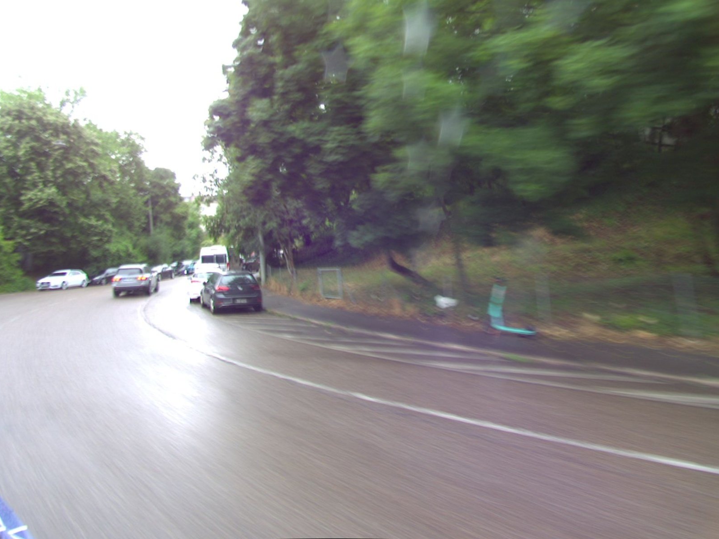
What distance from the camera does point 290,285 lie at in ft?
68.2

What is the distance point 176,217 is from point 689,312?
5783 centimetres

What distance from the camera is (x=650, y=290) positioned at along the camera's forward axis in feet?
35.9

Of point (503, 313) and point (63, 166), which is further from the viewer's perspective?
point (63, 166)

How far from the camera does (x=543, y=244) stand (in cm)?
1946

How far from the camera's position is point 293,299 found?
18542 mm

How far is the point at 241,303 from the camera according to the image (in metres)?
15.0

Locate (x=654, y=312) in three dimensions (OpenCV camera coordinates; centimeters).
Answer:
(586, 83, 925)

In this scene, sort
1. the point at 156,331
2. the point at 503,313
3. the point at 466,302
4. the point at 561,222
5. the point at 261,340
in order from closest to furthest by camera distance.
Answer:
1. the point at 561,222
2. the point at 503,313
3. the point at 261,340
4. the point at 466,302
5. the point at 156,331

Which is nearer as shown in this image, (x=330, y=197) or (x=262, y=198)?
(x=262, y=198)

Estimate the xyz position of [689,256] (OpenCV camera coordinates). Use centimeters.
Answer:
(1018, -39, 1443)

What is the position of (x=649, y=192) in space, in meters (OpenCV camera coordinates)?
(12.97, -3.37, 20.84)

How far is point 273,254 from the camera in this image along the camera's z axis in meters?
27.2

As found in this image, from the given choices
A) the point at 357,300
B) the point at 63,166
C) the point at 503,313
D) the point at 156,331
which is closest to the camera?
the point at 503,313

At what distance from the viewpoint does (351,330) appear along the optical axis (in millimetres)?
11578

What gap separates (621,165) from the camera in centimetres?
970

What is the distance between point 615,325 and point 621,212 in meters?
13.4

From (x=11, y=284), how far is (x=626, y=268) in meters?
39.0

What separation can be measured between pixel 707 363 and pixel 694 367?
24 cm

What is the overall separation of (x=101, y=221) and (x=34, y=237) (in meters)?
7.33

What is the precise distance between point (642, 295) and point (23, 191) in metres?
42.9

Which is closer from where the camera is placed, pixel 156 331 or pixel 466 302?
pixel 466 302

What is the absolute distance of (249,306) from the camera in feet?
49.8
